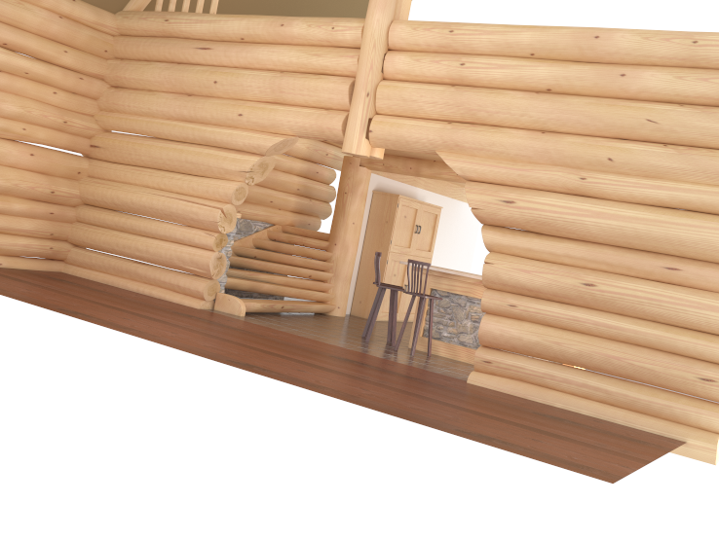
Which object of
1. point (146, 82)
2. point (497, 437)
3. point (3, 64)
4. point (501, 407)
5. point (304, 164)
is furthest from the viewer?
point (304, 164)

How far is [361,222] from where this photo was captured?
15.9 meters

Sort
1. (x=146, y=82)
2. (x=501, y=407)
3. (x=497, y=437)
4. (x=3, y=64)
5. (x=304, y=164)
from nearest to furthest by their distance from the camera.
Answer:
(x=497, y=437) → (x=501, y=407) → (x=3, y=64) → (x=146, y=82) → (x=304, y=164)

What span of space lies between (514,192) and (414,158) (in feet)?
15.9

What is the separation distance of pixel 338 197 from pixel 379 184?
1146 mm

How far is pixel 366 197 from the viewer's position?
1587cm

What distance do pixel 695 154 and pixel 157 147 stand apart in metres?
8.16

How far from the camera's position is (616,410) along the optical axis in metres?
9.65

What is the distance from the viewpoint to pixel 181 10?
45.5 ft

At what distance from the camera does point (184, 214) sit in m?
13.2

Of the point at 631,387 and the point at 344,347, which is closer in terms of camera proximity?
the point at 631,387

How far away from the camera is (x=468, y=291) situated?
12522 millimetres

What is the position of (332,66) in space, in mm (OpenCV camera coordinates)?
(-378, -2859, 12091)

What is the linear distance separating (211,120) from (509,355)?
590 centimetres

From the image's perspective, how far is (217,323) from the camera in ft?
38.4

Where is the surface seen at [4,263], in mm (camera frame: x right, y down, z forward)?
(-5510, -102, 13572)

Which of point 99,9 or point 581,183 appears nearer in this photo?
point 581,183

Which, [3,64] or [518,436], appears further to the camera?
[3,64]

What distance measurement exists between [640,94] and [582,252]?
6.38 ft

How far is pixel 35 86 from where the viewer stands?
1341 cm

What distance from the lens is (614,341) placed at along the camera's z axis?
9.79 metres

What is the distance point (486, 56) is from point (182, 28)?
529 centimetres

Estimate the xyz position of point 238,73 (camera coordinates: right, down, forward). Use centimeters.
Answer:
(-182, -294, 1290)
